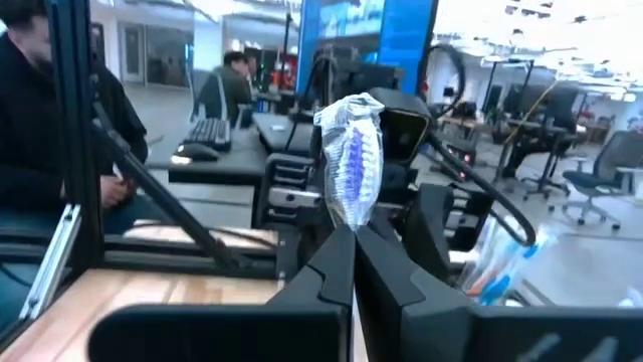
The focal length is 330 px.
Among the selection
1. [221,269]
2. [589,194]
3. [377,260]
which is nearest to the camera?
[377,260]

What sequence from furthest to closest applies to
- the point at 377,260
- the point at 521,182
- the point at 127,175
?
the point at 521,182 > the point at 127,175 > the point at 377,260

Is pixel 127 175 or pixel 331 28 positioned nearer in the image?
pixel 127 175

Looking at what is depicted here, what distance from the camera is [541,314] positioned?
1.35 inches

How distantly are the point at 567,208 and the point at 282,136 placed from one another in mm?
4294

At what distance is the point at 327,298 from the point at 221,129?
1224mm

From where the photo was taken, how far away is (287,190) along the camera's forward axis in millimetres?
235

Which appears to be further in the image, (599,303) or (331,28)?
(599,303)

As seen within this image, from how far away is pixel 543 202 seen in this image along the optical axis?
4.21 metres

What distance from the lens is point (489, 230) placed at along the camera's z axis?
42.7 centimetres

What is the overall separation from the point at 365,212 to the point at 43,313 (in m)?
0.51

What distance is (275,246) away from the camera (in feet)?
2.12

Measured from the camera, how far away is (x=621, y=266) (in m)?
2.87

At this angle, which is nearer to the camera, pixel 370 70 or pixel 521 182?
pixel 370 70

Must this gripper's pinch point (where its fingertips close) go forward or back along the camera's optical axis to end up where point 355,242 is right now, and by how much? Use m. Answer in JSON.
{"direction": "back", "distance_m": 0.020}

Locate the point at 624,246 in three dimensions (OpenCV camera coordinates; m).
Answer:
(3.083, 0.660, 3.285)

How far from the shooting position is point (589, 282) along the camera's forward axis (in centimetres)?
253.2

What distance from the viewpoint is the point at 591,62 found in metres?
4.00

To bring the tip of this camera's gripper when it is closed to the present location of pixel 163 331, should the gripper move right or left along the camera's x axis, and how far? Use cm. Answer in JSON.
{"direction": "left", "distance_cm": 2.7}

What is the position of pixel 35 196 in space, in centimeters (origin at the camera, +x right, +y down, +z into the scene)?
(-74.6, 3.8, 84.1)

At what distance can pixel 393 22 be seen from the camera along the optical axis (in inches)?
33.63

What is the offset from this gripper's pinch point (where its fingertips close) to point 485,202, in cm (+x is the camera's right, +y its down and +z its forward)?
(12.3, -0.2, 15.5)

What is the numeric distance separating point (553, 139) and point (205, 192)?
4.15 metres

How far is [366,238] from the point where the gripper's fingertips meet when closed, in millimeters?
18

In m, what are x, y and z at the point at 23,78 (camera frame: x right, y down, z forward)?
(-0.791, -0.273, 0.857)

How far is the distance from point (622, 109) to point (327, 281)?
553.4 centimetres

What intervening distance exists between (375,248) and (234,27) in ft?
16.26
